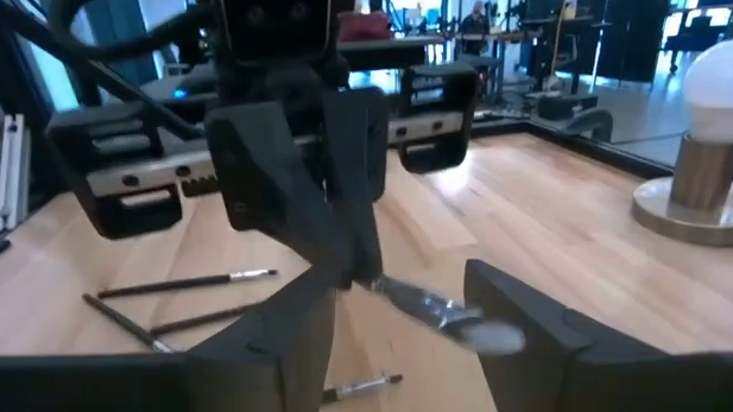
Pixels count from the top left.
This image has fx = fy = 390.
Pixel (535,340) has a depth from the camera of 7 centimeters.
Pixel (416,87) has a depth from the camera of 20 centimeters.
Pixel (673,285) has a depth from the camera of 28 centimeters.
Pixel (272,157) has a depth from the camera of 15 centimeters.
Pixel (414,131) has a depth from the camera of 20 centimeters.
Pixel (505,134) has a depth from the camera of 65 centimeters.
